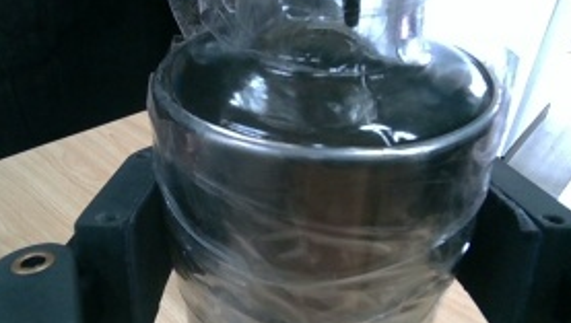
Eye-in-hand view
Estimate how far from the lens the spot at pixel column 289, row 208 is. It's about 62 millimeters away.
How much further away from here is the spot at pixel column 106, row 159 than the spot at pixel column 62, row 231? Depth difference is 105 millimeters.
Could you estimate how far the spot at pixel column 262, row 221 is from the camera? Somewhere near 64 millimeters.
